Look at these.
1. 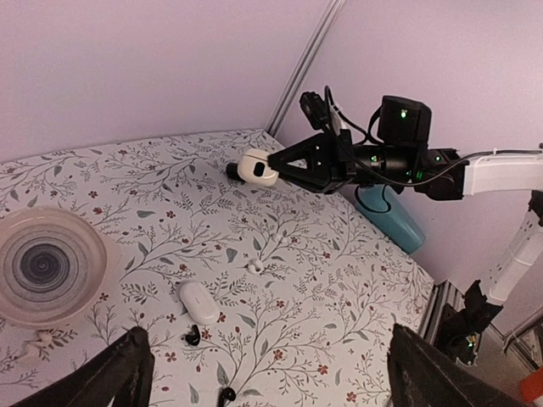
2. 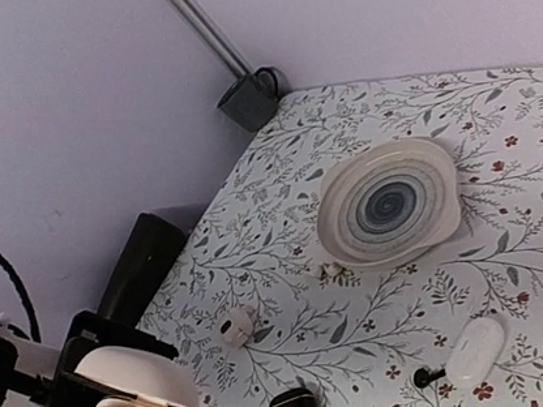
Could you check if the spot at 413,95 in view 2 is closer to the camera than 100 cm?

Yes.

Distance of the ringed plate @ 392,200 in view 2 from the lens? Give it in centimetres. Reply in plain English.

About 51.9 cm.

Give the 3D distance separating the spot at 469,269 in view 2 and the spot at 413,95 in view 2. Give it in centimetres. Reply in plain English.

I'd say 32.0 cm.

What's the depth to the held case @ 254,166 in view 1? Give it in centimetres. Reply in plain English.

Estimated at 36.5 cm.

